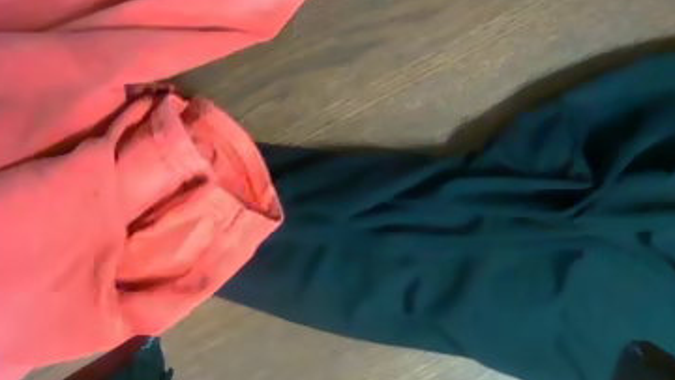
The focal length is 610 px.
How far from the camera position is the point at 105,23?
1.055 feet

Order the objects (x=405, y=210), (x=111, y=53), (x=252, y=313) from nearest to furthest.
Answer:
(x=111, y=53) < (x=405, y=210) < (x=252, y=313)

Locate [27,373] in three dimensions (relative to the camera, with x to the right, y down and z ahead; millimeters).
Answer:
(-167, 99, 351)

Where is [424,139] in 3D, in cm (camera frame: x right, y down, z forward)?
(5.1, -3.0, 34.9)

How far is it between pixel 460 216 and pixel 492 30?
0.11 m

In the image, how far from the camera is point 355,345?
0.36 m

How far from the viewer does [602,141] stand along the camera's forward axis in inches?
12.89

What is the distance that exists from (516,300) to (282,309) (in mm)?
128

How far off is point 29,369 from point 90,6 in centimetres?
20.2

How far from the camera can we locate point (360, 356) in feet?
1.18

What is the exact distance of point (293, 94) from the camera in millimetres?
351

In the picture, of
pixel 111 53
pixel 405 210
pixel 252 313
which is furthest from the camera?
pixel 252 313

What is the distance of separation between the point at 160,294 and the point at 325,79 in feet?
0.48

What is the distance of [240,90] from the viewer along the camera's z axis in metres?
0.35

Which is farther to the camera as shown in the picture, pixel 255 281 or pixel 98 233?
pixel 255 281

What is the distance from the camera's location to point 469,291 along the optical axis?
33.1cm

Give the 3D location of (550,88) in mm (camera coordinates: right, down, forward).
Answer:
(125, -59, 345)

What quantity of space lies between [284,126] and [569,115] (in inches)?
6.38

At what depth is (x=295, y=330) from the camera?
359mm

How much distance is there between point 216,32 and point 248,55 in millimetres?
36

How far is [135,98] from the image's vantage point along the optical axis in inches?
11.98
